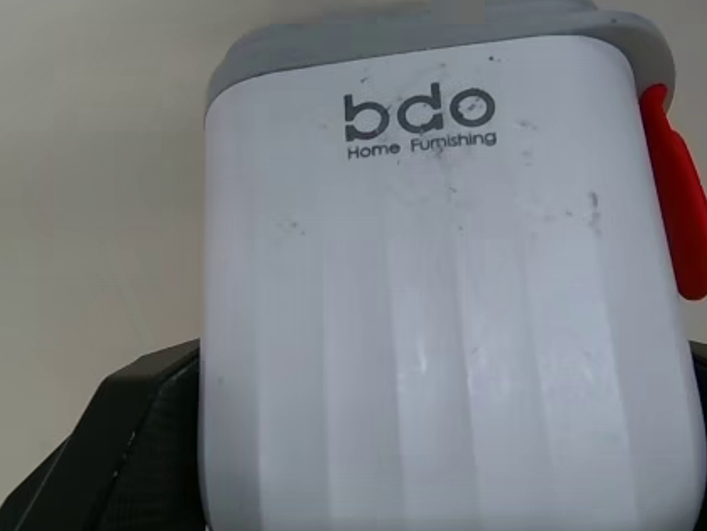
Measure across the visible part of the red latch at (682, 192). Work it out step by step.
Physical size ≈ 3.2 cm
Endpoints: (658, 87), (706, 295)
Apparent size = √((706 − 658)² + (295 − 87)²) = 213 px
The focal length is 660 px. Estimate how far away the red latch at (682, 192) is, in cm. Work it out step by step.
Distance = focal length × physical size / apparent size = 660 × 3.2 / 213 = 9.9 cm
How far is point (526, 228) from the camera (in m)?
0.077
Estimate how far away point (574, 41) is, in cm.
8.6
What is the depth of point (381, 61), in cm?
8.6
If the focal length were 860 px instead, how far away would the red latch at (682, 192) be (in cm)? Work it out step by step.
Distance = focal length × physical size / apparent size = 860 × 3.2 / 213 = 12.9 cm
